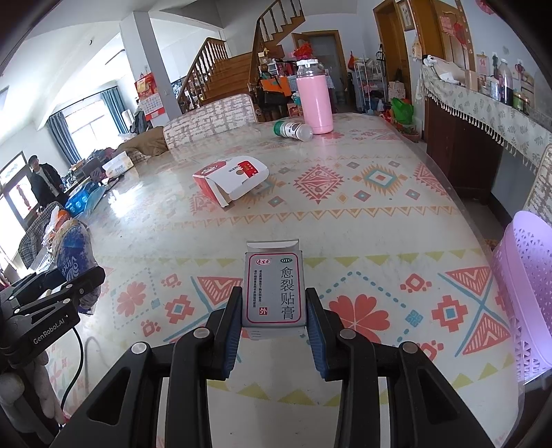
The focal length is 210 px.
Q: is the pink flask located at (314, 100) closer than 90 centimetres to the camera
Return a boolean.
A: True
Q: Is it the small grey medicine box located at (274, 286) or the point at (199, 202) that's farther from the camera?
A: The point at (199, 202).
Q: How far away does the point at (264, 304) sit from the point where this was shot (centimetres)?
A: 10.7 centimetres.
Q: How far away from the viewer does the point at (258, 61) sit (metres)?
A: 2.227 metres.
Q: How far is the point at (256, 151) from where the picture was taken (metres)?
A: 0.454 metres.
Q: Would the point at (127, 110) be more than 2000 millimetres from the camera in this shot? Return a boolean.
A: True
